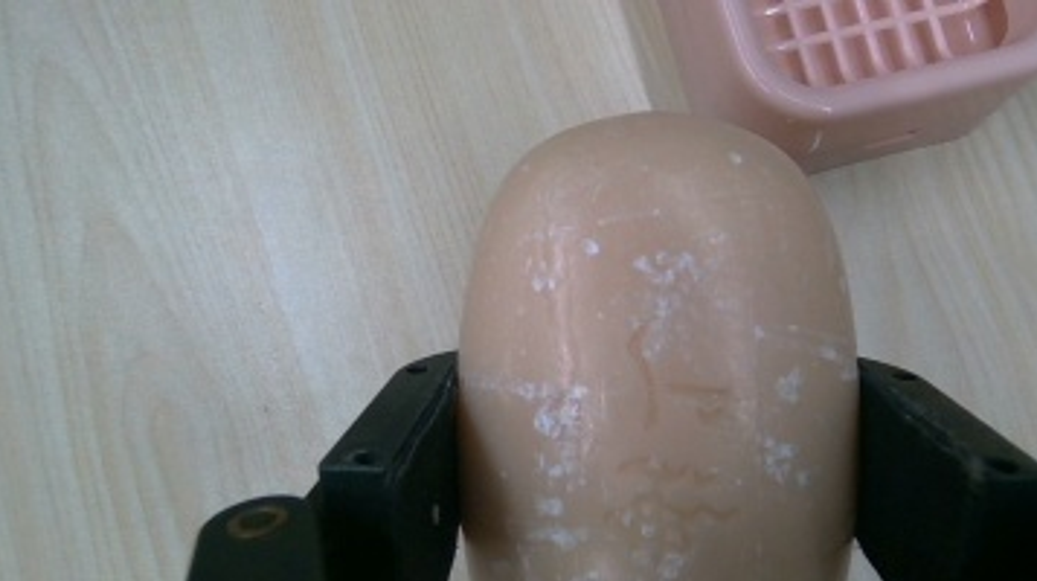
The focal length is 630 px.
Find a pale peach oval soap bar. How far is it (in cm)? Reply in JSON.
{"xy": [660, 390], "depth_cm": 6.9}
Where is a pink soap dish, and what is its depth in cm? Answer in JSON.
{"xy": [861, 79], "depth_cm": 14.7}
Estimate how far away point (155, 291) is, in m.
0.16
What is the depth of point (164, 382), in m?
0.16
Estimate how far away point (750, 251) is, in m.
0.07
